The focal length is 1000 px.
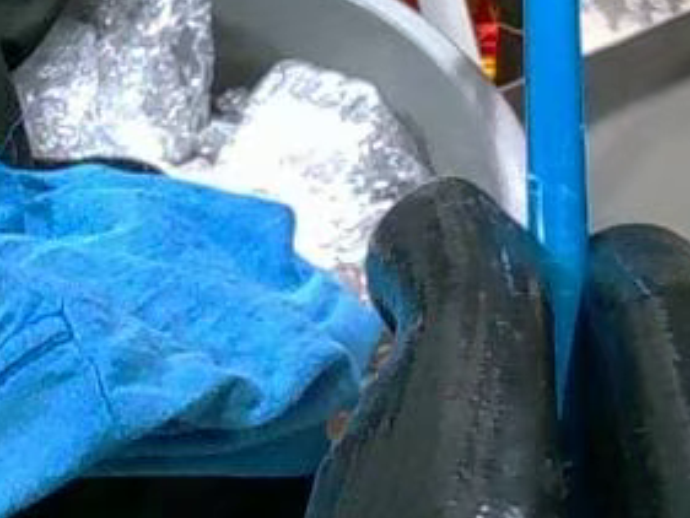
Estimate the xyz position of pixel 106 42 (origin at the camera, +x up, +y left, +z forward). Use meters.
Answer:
(0.076, 0.083, 0.363)

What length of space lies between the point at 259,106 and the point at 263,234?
9.5 cm

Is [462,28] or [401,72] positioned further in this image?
[462,28]

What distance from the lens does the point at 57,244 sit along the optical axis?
247 millimetres

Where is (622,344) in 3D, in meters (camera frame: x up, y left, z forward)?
(-0.007, -0.022, 0.076)

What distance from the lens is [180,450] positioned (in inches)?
8.68

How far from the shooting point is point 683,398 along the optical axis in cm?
6.6

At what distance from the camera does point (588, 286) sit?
0.090 meters

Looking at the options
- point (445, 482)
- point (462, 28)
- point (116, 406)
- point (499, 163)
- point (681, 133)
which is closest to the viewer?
point (445, 482)

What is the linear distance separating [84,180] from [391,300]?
0.769 feet

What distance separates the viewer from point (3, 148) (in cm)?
31.8

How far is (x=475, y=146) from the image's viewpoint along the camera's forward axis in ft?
1.104

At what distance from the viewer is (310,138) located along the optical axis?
1.168 ft

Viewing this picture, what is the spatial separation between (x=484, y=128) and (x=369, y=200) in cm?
4.6

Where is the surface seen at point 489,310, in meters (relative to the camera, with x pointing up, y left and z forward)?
(-0.004, -0.011, 0.072)

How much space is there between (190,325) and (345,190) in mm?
122

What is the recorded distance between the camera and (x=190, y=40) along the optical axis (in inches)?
14.91

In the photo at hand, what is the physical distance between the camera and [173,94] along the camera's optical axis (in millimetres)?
363

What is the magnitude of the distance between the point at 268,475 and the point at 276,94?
0.174m

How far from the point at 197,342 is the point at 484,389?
0.170 meters

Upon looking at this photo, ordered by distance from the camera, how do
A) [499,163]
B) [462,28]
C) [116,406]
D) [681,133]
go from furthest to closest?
1. [681,133]
2. [462,28]
3. [499,163]
4. [116,406]

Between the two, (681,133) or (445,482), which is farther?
(681,133)
